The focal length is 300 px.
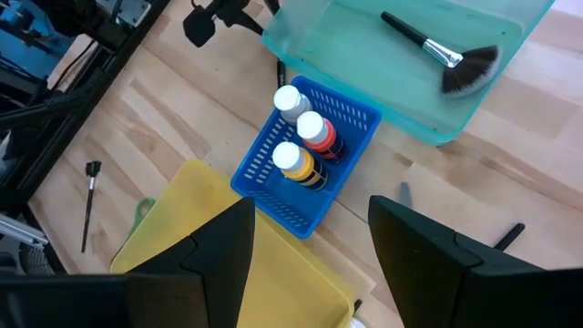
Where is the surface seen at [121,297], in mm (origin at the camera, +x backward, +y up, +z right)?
(-35, -16, -20)

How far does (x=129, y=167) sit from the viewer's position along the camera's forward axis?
0.488 metres

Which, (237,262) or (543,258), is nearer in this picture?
(237,262)

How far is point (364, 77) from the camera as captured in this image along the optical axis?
1.231 ft

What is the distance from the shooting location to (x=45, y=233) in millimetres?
525

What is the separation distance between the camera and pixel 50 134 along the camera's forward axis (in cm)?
56.3

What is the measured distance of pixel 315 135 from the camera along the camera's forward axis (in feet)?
0.896

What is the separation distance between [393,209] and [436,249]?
0.025m

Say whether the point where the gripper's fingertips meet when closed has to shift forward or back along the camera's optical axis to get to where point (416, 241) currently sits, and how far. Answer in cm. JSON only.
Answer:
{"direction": "back", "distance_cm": 3.0}

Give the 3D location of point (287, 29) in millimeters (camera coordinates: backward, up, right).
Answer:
(-392, 177, -3)

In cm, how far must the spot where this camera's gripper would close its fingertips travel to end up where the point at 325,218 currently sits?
25.0

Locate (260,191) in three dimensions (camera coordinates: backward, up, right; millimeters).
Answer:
(-368, -36, -37)

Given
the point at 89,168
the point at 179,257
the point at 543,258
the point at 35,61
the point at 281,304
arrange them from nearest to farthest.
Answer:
the point at 179,257
the point at 543,258
the point at 281,304
the point at 89,168
the point at 35,61

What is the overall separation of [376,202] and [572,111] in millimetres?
313

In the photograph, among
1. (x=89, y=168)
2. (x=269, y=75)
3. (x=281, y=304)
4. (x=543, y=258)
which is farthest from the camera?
(x=89, y=168)

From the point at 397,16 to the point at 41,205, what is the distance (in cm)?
68.3

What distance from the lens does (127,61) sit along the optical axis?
556mm

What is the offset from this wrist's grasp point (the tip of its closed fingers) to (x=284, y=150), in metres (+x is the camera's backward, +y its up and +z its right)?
(-0.171, 0.030, -0.015)

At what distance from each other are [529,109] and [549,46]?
74 millimetres

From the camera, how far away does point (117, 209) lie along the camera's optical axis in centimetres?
47.6

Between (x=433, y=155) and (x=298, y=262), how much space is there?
0.197m

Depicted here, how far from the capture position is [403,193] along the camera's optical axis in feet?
1.077

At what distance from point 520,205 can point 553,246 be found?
0.043 m

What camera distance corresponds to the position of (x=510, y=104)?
310mm

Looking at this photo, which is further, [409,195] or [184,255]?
[409,195]

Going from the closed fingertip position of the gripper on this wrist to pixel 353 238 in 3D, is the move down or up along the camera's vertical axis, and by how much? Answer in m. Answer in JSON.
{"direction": "down", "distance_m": 0.067}
